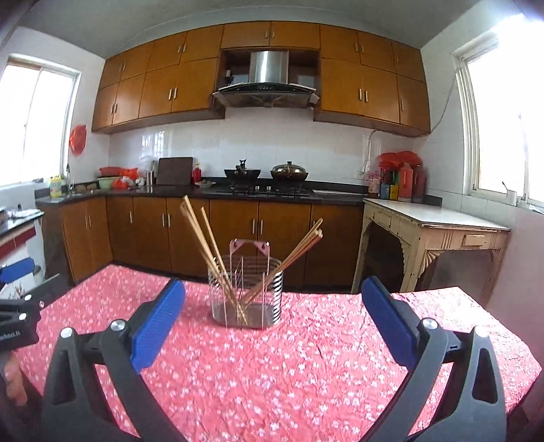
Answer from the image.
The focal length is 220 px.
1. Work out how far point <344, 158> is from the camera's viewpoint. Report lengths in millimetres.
approx. 1941 millimetres
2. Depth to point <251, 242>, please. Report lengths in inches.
approx. 17.0 inches
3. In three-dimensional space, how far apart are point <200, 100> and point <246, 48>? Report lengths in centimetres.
approx. 63.7 centimetres
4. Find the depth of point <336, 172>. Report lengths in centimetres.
approx. 197.4 centimetres
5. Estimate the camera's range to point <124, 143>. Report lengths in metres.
approx. 2.027 metres
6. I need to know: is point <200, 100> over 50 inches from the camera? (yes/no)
yes
